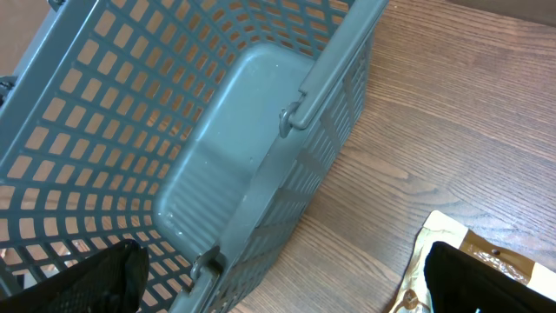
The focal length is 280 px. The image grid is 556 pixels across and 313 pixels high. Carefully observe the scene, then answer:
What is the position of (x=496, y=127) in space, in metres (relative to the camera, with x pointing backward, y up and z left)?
(-0.361, 0.039, -0.281)

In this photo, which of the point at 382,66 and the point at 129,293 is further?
the point at 382,66

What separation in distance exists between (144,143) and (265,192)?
1.060 feet

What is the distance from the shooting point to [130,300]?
0.09 m

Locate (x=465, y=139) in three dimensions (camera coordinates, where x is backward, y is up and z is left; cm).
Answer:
(-37.1, 2.3, -24.7)

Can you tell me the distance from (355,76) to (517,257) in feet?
0.93

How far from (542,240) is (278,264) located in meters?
0.33

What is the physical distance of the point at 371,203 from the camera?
395 mm

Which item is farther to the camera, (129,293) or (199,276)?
(199,276)

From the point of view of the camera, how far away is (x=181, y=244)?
450 mm

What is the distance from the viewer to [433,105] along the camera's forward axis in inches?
15.50

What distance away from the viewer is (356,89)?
281 mm

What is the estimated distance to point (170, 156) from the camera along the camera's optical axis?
0.47 m

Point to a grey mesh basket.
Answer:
[130, 130]

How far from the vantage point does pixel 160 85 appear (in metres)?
0.39

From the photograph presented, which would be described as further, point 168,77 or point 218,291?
point 168,77

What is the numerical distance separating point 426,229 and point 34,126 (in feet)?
1.55

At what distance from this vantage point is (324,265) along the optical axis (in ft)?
1.31
